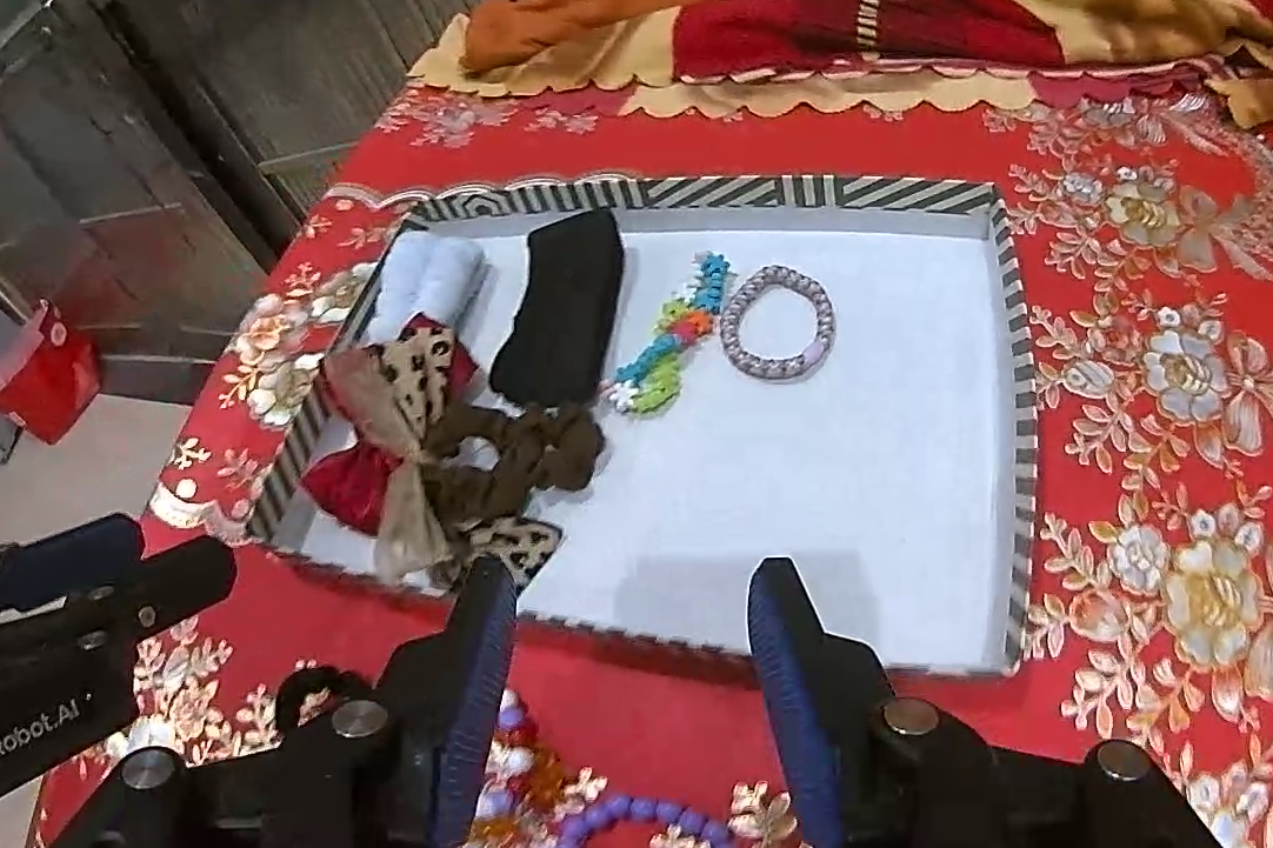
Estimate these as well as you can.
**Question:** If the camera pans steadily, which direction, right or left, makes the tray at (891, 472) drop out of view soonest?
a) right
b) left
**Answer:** b) left

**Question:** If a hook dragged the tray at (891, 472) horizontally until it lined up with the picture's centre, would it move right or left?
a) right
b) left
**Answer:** b) left

